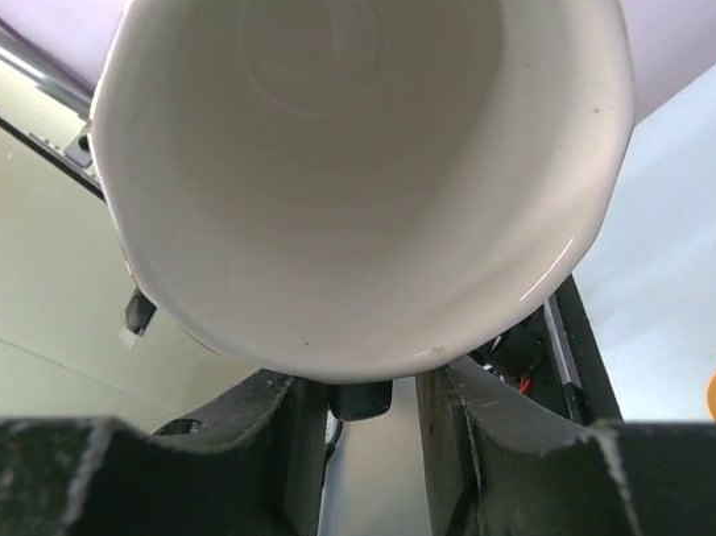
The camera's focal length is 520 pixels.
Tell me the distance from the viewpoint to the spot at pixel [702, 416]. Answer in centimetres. 42.0 cm
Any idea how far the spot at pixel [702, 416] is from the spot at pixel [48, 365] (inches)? 45.5 in
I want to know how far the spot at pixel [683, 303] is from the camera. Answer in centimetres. 48.8 cm
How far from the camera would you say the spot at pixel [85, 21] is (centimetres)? 69.9 cm
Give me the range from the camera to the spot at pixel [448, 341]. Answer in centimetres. 10.0 cm
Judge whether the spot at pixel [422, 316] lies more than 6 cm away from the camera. yep
